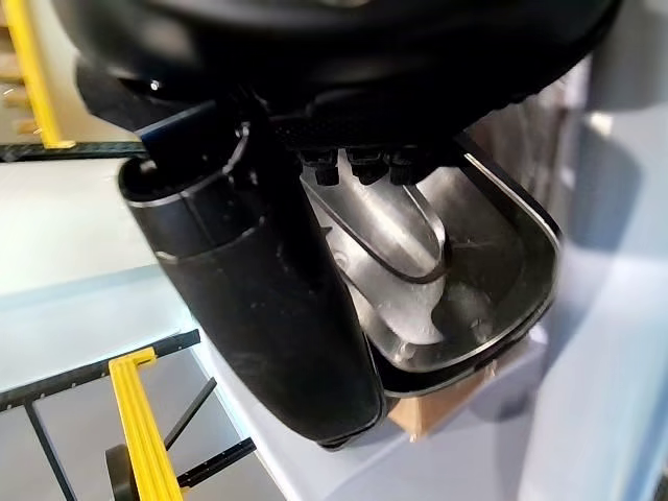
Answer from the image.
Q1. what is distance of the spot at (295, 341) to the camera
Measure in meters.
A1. 0.071 meters

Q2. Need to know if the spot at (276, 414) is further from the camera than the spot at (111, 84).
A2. yes

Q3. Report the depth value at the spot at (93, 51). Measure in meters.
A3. 0.044 meters

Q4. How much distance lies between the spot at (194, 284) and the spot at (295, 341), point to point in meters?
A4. 0.025 meters

